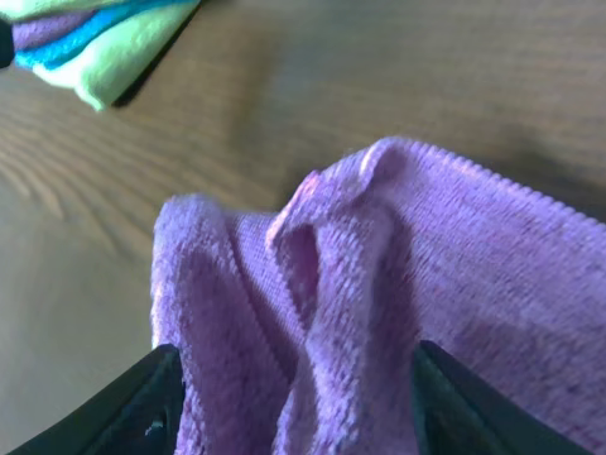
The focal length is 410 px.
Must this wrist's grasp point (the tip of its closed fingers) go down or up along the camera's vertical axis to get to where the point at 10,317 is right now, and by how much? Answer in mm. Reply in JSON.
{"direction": "down", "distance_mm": 31}

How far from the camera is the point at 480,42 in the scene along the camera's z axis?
0.603ft

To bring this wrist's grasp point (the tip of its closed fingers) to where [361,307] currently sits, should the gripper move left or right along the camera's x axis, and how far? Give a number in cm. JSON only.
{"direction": "right", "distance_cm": 1.9}

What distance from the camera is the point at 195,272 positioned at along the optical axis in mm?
129

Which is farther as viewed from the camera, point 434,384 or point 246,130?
point 246,130

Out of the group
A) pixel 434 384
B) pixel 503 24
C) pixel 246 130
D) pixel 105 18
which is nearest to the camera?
pixel 434 384

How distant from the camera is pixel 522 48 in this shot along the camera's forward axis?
17.4 cm

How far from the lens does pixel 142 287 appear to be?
9.17 inches

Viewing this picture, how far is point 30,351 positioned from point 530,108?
1.033ft

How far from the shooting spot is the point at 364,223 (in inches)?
4.52

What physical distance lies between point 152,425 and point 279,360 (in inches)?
2.33

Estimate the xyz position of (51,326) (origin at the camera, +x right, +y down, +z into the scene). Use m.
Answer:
(-0.165, 0.065, 0.261)

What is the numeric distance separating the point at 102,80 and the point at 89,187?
0.077 m

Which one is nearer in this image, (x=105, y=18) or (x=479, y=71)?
(x=479, y=71)

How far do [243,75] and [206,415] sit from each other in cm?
20.0

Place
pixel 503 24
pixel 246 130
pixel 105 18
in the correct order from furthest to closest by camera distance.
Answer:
1. pixel 105 18
2. pixel 246 130
3. pixel 503 24

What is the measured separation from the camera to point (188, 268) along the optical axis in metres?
0.129

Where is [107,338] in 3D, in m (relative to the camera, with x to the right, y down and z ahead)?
(-0.113, 0.064, 0.233)

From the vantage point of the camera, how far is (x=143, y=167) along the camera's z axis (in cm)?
26.9

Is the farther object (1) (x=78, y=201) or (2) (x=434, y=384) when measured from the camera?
(1) (x=78, y=201)

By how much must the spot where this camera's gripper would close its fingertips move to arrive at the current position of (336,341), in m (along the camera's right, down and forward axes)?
(0.012, -0.005, 0.011)

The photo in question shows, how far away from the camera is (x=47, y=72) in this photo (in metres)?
0.325

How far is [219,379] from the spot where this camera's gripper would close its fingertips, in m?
0.038

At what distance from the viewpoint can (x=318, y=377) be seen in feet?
0.346

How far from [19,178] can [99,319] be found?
19.3 cm

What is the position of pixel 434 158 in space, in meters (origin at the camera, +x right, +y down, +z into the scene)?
(0.038, -0.020, 0.118)
